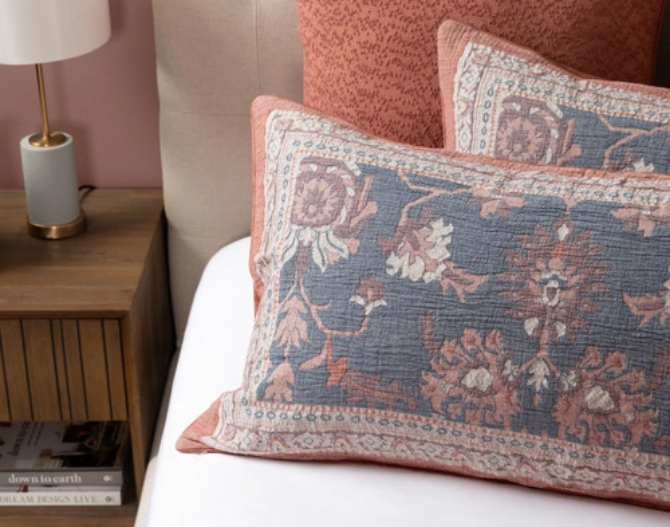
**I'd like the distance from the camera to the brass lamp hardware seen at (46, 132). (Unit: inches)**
94.5 in

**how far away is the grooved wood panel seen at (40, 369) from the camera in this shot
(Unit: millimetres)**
2298 mm

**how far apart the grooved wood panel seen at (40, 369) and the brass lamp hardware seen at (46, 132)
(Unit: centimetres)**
40.5 cm

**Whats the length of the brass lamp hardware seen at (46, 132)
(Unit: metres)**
0.139 m

